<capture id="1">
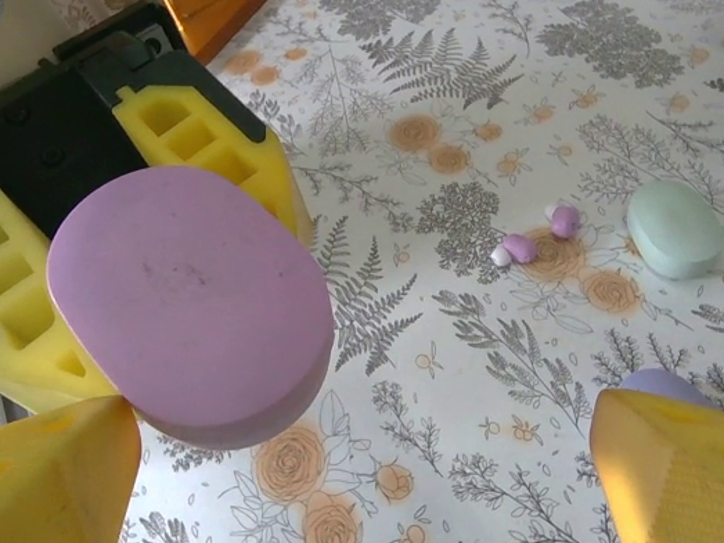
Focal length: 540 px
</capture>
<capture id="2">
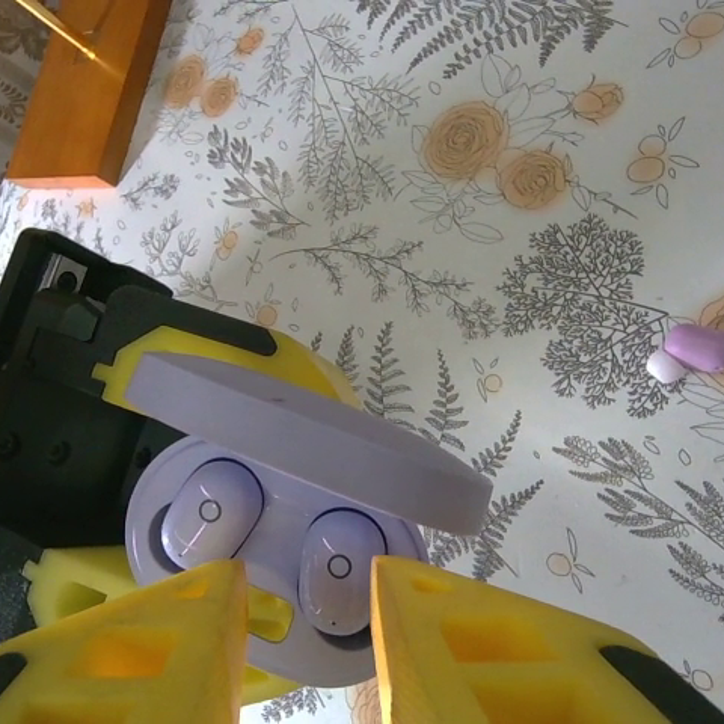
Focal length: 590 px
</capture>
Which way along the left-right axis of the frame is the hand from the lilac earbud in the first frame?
left
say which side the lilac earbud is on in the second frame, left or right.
right
